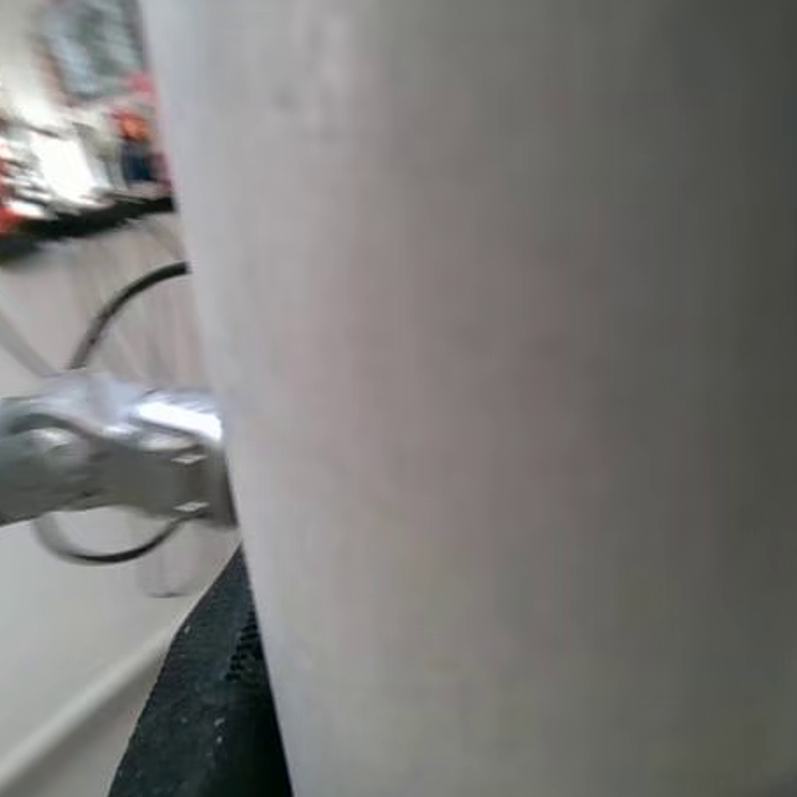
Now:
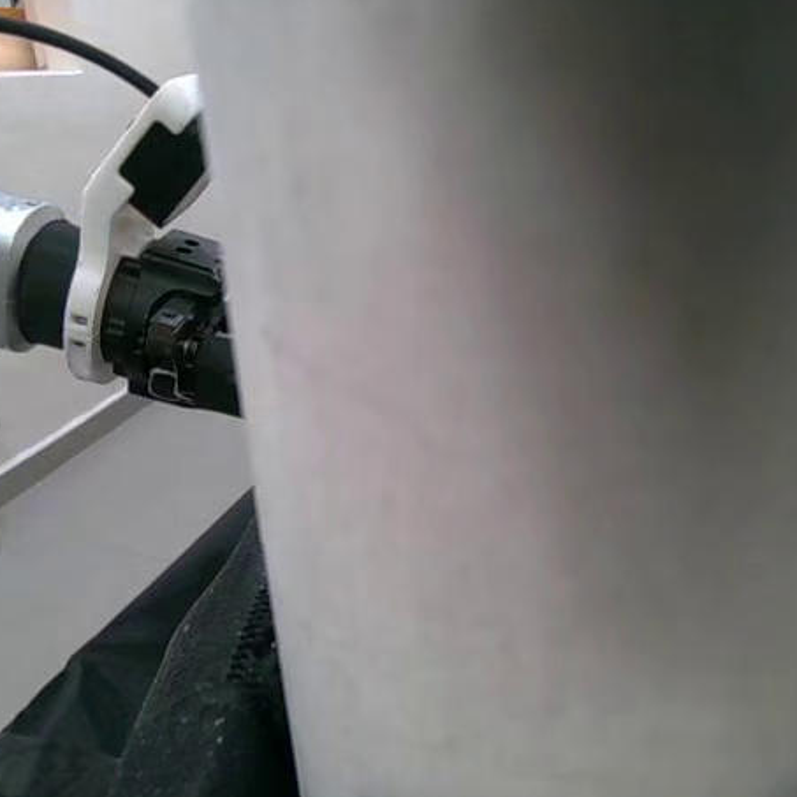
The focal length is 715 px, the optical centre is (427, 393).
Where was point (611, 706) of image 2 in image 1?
out of view
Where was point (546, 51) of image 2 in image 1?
out of view
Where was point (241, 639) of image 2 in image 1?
on the gripper
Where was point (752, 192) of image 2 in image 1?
out of view
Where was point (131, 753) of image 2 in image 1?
on the gripper
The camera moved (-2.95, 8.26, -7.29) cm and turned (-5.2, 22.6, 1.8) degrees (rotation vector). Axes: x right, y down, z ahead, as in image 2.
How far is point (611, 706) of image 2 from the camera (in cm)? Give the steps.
Match in image 1: out of view, so can't triangulate
Estimated depth ≈ 6.0 cm
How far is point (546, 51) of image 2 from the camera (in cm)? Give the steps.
Match in image 1: out of view, so can't triangulate
Estimated depth ≈ 4.9 cm
